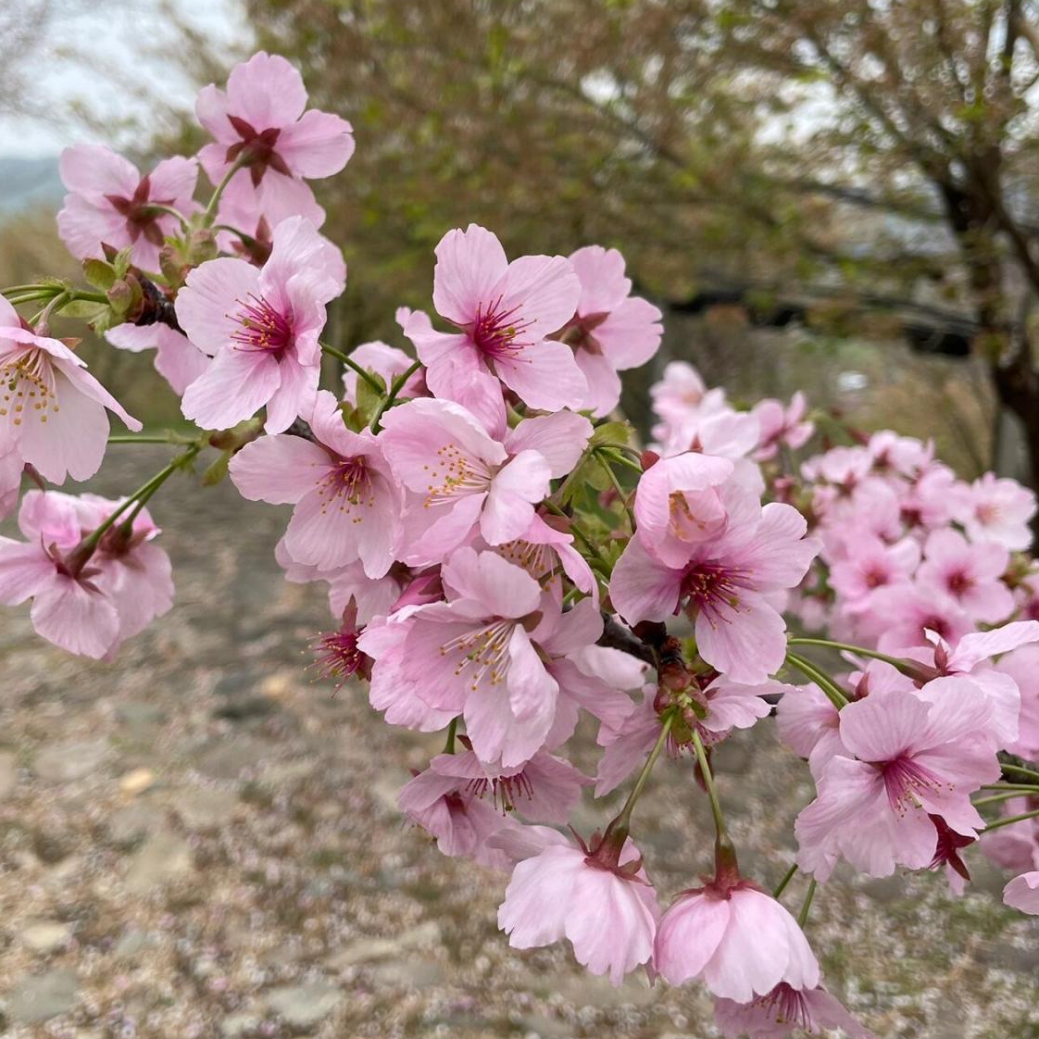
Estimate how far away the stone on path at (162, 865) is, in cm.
77.4
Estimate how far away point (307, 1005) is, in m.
0.62
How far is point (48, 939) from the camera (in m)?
0.69
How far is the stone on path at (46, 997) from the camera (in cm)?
62.5
